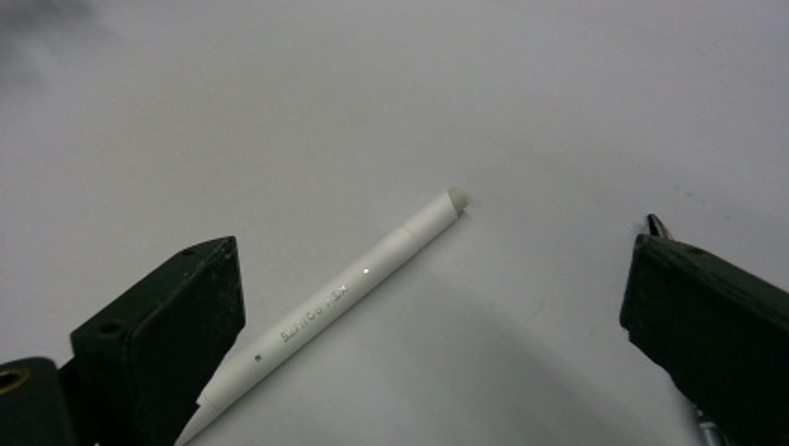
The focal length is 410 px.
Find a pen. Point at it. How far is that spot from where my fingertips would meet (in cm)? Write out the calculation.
Where the fingertips would meet: pixel (425, 246), depth ~ 11.2 cm
Pen: pixel (237, 376), depth ~ 14.7 cm
Forward = object depth - fingertip depth = 14.7 - 11.2 = 3.5 cm
Right of the fingertips ~ -6.6 cm
Down from the fingertips ~ 5.0 cm
Straight-line distance = sqrt(forward**2 + right**2 + down**2) = sqrt(3.5**2 + (-6.6)**2 + 5.0**2) = 9.0 cm
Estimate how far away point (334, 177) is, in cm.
19.2
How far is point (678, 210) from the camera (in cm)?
16.1
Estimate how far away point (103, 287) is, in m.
0.17
